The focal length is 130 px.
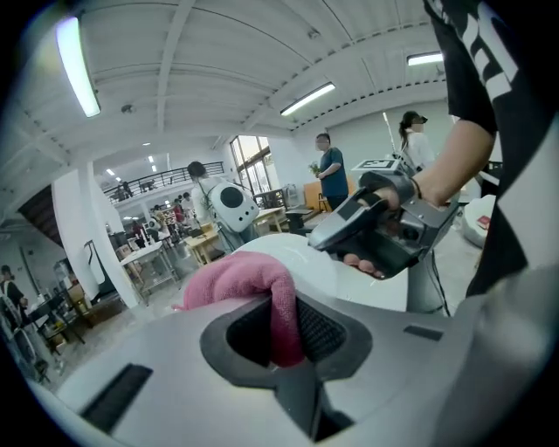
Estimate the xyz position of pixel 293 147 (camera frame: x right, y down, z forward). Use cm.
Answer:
(40.8, -267.8, 411.0)

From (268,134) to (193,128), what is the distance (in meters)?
2.022

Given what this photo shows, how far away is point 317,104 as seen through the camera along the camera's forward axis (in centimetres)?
250.2

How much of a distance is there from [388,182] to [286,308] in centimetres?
17.2

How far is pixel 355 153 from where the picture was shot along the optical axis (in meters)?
3.146

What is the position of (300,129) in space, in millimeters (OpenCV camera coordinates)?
(586, -3114, 3712)

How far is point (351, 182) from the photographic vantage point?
3.364m

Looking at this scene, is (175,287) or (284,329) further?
(175,287)

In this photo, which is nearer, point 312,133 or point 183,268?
point 183,268

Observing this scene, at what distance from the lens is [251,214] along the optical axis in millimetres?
1077

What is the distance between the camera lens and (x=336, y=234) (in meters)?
0.138

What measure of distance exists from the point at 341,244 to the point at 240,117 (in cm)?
357.8

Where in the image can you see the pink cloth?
[233,282]

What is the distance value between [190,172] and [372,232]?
1.443 metres

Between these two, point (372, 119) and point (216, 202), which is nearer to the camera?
point (216, 202)

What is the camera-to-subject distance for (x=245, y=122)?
2.665 m

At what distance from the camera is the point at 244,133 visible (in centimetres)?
285.3

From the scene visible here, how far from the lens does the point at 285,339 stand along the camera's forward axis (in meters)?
0.079
